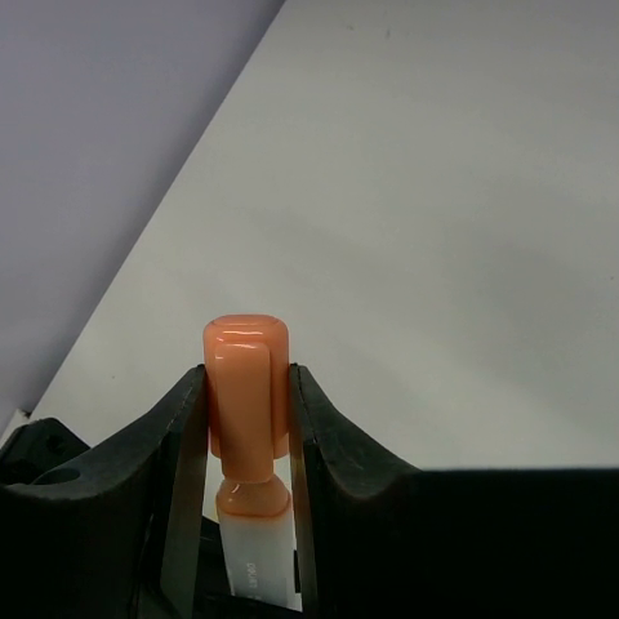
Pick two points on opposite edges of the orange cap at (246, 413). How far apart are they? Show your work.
Real size ≈ 4.9 cm
Opposite edges: (246, 315), (246, 481)
Size in pixels = 481 − 315 = 166 px
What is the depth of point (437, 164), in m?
0.380
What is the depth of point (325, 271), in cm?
41.1
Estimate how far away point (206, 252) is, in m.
0.515
